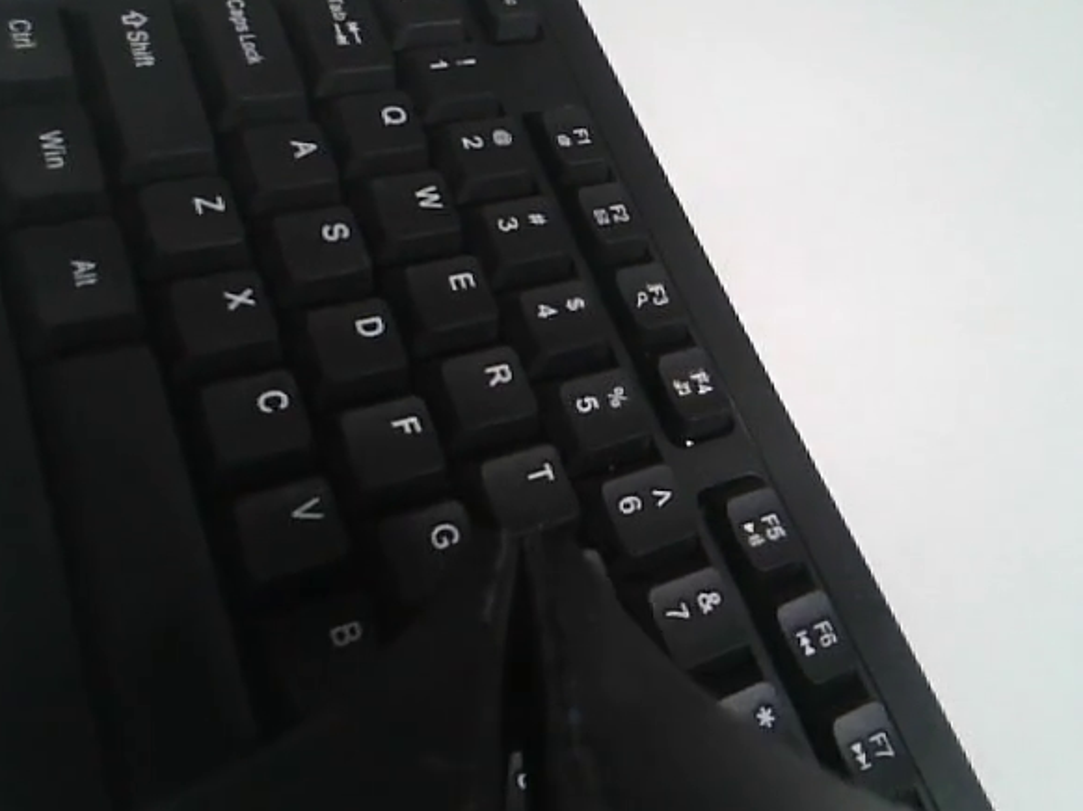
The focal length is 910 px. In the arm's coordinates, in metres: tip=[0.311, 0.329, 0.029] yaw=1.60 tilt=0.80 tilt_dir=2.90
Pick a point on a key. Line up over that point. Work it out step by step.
Key: at (149, 611)
Where the gripper would land: (479, 661)
Error right in the picture ≈ -0.047 m
Error up in the picture ≈ 0.005 m
Picture right, in the arm's axes = (cos(yaw), sin(yaw)) = (cos(1.60), sin(1.60)) = (-0.029, 1.000)
Picture up, in the arm's axes = (-sin(yaw), cos(yaw)) = (-1.000, -0.029)
Move = error right · picture right + error up · picture up = -0.047 · (-0.029, 1.000) + 0.005 · (-1.000, -0.029) = (-0.004, -0.047) m
New position = tip + move = (0.311, 0.329) + (-0.004, -0.047) = (0.307, 0.282) m
Distance to move = √((-0.004)² + (-0.047)²) = 0.047 m
Lined up to begin with (within 0.02 m)? 0.047 ≥ 0.02, so no
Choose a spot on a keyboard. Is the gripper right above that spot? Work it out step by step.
Keyboard: at (315, 276)
Where the gripper would land: (479, 661)
Error right in the picture ≈ -0.030 m
Error up in the picture ≈ 0.062 m
Picture right, in the arm's axes = (cos(yaw), sin(yaw)) = (cos(1.60), sin(1.60)) = (-0.029, 1.000)
Picture up, in the arm's axes = (-sin(yaw), cos(yaw)) = (-1.000, -0.029)
Move = error right · picture right + error up · picture up = -0.030 · (-0.029, 1.000) + 0.062 · (-1.000, -0.029) = (-0.061, -0.032) m
New position = tip + move = (0.311, 0.329) + (-0.061, -0.032) = (0.250, 0.297) m
Distance to move = √((-0.061)² + (-0.032)²) = 0.069 m
Lined up (within 0.02 m)? 0.069 ≥ 0.02, so no
